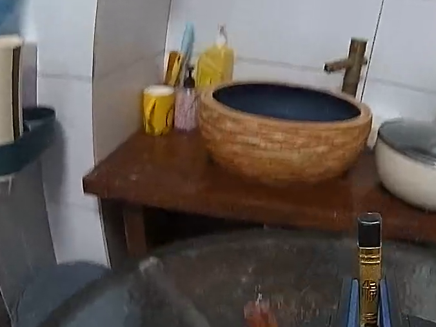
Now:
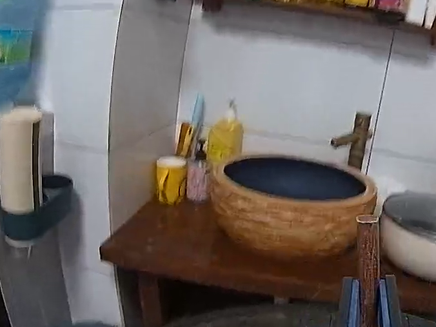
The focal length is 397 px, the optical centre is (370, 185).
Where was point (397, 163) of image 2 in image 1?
[393, 91]
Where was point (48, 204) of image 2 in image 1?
[29, 135]
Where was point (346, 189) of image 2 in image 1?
[340, 114]
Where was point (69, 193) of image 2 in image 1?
[51, 124]
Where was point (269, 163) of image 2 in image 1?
[261, 89]
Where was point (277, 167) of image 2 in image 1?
[269, 93]
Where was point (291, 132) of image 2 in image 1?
[283, 59]
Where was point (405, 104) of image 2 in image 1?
[402, 32]
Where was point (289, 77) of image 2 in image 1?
[283, 2]
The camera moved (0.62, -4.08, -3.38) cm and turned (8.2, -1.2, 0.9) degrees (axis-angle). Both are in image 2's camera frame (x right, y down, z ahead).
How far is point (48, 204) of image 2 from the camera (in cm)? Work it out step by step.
In image 1: (29, 135)
Lens distortion: too large to triangulate
Depth ≈ 55.7 cm
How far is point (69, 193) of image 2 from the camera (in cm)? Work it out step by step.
In image 1: (51, 124)
Lens distortion: too large to triangulate
Depth ≈ 63.7 cm
